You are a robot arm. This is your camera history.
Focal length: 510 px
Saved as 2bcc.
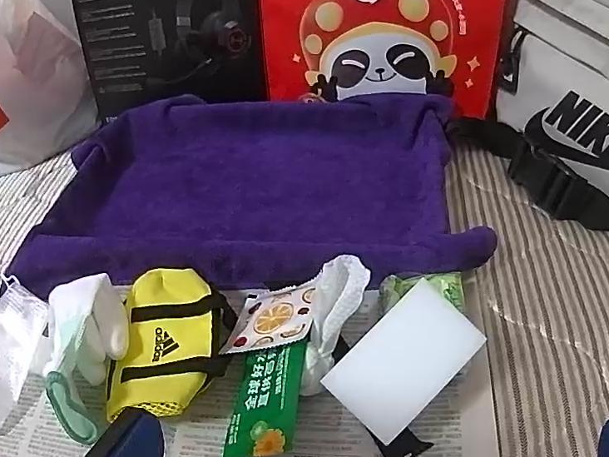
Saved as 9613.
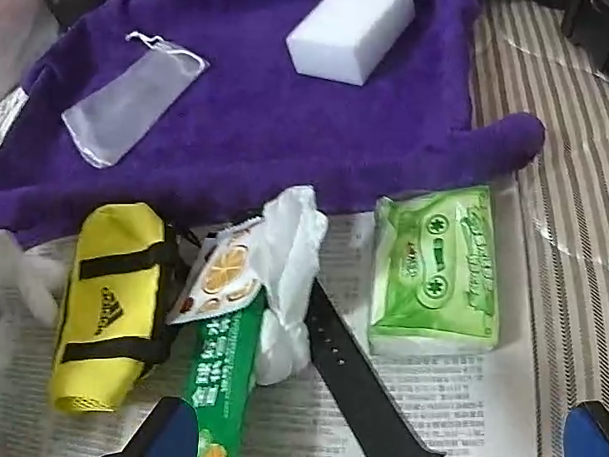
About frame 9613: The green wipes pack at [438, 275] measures 2 inches across.
